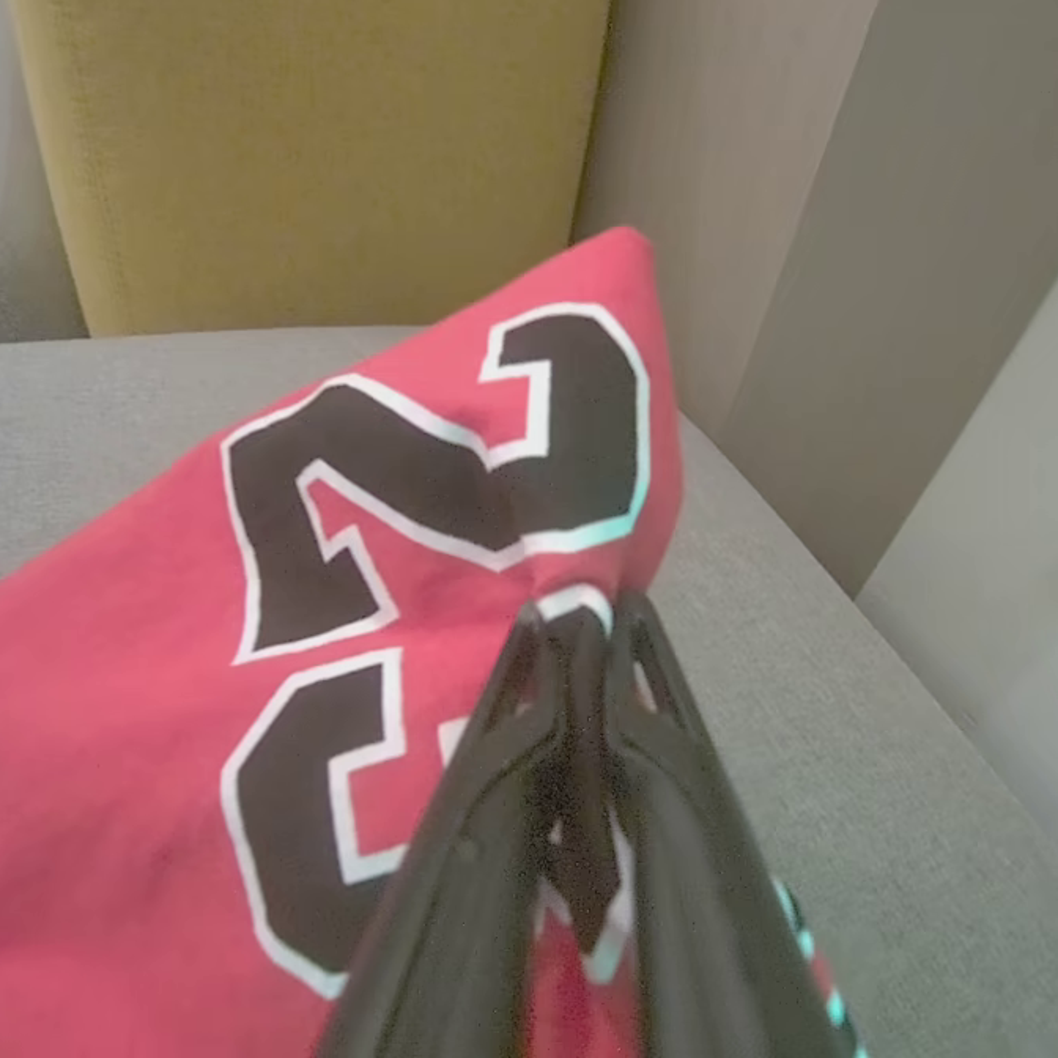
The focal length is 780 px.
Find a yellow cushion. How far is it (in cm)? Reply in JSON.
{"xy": [312, 84], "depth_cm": 38.9}
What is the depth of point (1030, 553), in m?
0.511
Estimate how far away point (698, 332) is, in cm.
46.3
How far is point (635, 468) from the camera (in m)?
0.098
